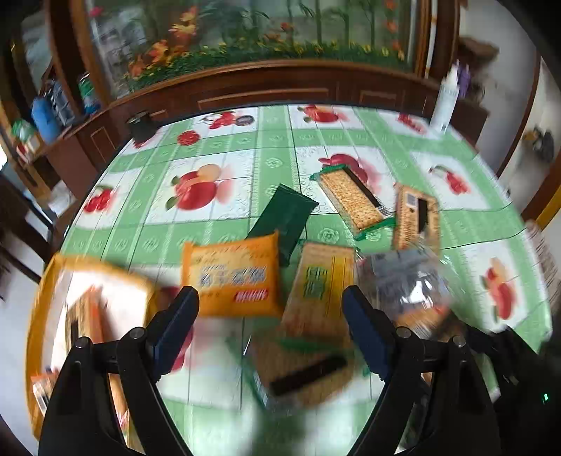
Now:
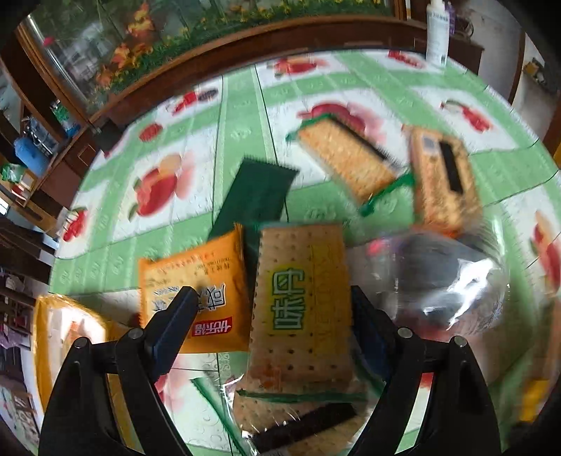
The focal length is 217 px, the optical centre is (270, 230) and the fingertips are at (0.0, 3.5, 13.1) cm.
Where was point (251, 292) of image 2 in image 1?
[281, 277]
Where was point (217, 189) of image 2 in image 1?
[253, 202]
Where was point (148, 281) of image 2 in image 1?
[194, 259]
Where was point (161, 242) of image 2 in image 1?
[199, 233]
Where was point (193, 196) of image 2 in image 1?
[232, 203]
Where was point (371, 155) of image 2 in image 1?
[370, 201]
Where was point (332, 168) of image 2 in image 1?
[341, 205]
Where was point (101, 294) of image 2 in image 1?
[129, 266]
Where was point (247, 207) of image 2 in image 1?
[280, 221]
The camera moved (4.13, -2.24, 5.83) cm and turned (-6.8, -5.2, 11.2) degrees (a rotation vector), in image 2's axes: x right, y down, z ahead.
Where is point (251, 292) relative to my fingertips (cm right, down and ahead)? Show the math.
In image 1: (281, 277)
Lens distortion: small
With the camera's turn undone = (281, 277) rotated by (6.8, 5.2, -11.2) degrees = (307, 246)
Parallax in x = 307 - 251 = 56 px
Pixels from centre = 307 - 270 = 37 px
Depth = (focal length * move right - pixels from centre * move ahead) / parallax = (217 * 4.13 - 37 * 5.83) / 56 = (896.21 - 215.71) / 56 = 680.5 / 56 = 12.2 cm
Right of the camera = (x - centre x) * depth / focal length = (251 - 270) * 12.2 / 217 = -1.1 cm
Down from the camera = (y - centre y) * depth / focal length = (292 - 230) * 12.2 / 217 = 3.5 cm
From the fingertips = (right, down, depth) - fingertips = (-1.1, 3.5, 12.2) - (0.0, 3.5, 13.1) = (-1.1, 0.0, -0.9) cm
Is that point where the fingertips would close? yes
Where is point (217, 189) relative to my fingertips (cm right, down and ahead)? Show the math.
In image 1: (253, 202)
Lens distortion: small
With the camera's turn undone = (253, 202) rotated by (6.8, 5.2, -11.2) degrees = (265, 178)
Parallax in x = 265 - 217 = 48 px
Pixels from centre = 265 - 270 = -5 px
Depth = (focal length * move right - pixels from centre * move ahead) / parallax = (217 * 4.13 - (-5) * 5.83) / 48 = (896.21 - (-29.15)) / 48 = 925.36 / 48 = 19.3 cm
Right of the camera ~ -4.9 cm
Down from the camera ~ -3.8 cm
From the fingertips = (right, down, depth) - fingertips = (-4.9, -3.8, 19.3) - (0.0, 3.5, 13.1) = (-4.9, -7.3, 6.2) cm
Is that point where the fingertips would close? no
